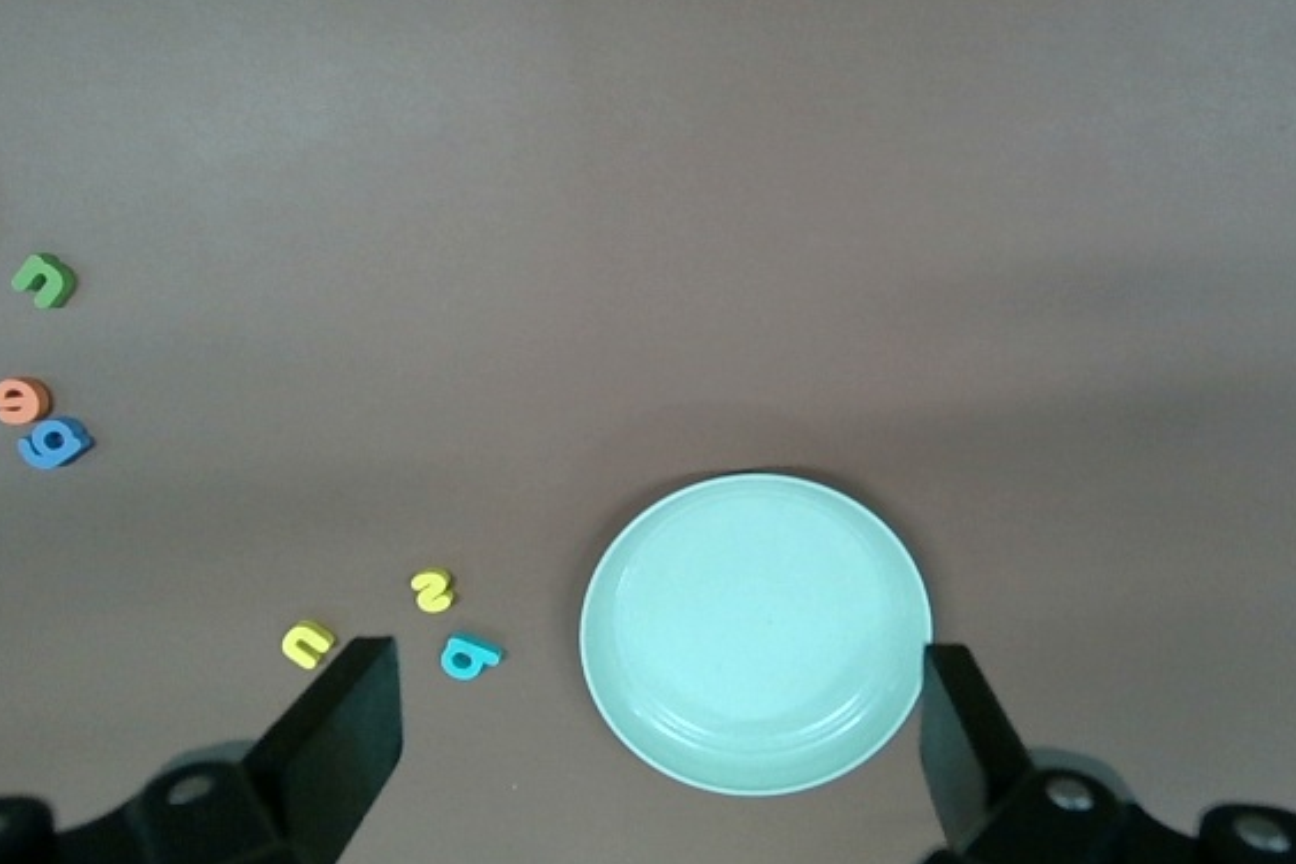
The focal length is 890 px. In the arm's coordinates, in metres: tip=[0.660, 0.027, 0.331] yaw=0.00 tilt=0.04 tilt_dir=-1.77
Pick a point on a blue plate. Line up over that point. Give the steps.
Blue plate: at (754, 628)
Going straight down, the gripper lands at: (706, 352)
Gap right in the picture ≈ 0.025 m
Gap up in the picture ≈ -0.165 m
Picture right, in the arm's axes = (cos(yaw), sin(yaw)) = (cos(0.00), sin(0.00)) = (1.000, 0.000)
Picture up, in the arm's axes = (-sin(yaw), cos(yaw)) = (0.000, 1.000)
Move = gap right · picture right + gap up · picture up = 0.025 · (1.000, 0.000) + (-0.165) · (0.000, 1.000) = (0.025, -0.165) m
Target = tip + move = (0.660, 0.027) + (0.025, -0.165) = (0.685, -0.138) m
Distance to move = √(0.025² + (-0.165)²) = 0.167 m
Lined up before moving (within 0.02 m)? 0.167 ≥ 0.02, so no
